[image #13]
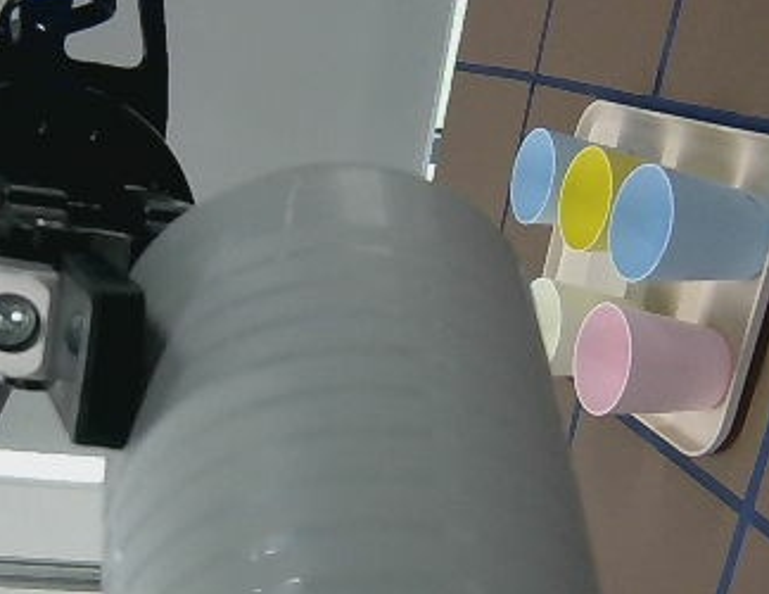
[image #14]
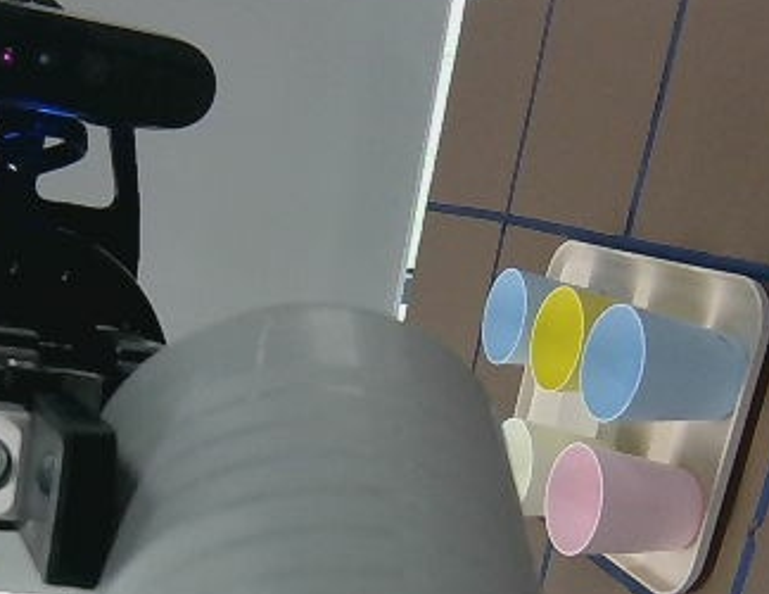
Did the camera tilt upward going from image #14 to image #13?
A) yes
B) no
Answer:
B)
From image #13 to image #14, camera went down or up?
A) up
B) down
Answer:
A)
